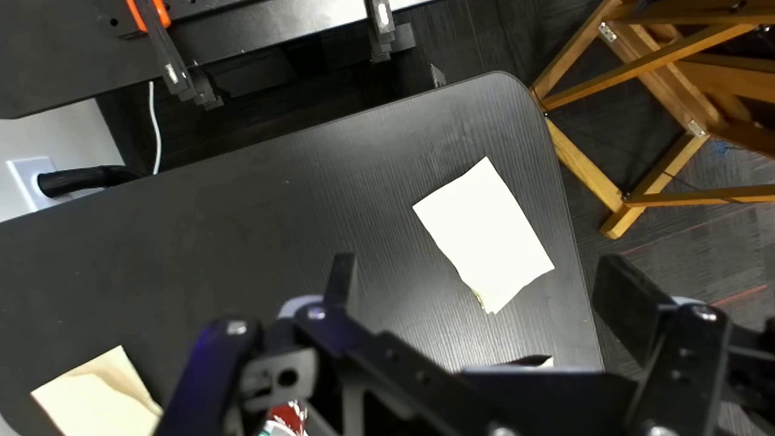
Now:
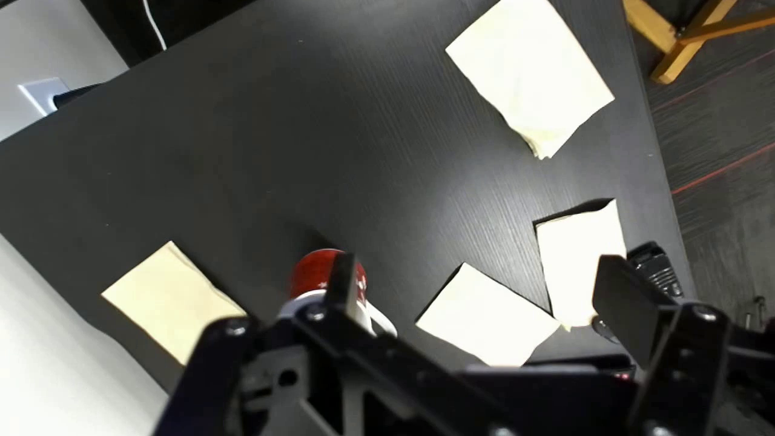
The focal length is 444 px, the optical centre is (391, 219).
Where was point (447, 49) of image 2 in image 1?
[413, 207]
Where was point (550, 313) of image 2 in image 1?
out of view
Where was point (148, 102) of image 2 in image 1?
[134, 213]
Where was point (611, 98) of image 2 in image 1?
[552, 267]
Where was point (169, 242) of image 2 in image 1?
[118, 347]
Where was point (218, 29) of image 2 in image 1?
[215, 162]
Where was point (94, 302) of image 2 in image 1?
[19, 400]
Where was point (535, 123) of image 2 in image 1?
[485, 282]
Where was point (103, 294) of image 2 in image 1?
[33, 393]
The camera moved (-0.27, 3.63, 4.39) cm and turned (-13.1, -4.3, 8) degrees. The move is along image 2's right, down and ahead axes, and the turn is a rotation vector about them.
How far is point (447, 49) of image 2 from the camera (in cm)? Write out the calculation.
In image 1: (413, 207)
Lens distortion: small
Corrected for the turn = (413, 207) rotated by (13.1, 4.3, -8) degrees = (439, 97)
Disparity in y = 97 - 49 = 48 px
Pixels from centre = 97 - 219 = -122 px
Depth = (focal length * move down - pixels from centre * move ahead) / disparity = (444 * 3.63 - (-122) * 4.39) / 48 = (1611.72 - (-535.58)) / 48 = 2147.3 / 48 = 44.7 cm
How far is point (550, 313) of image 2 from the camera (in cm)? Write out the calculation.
In image 1: out of view, so can't triangulate
Depth by eye ≈ 60.4 cm
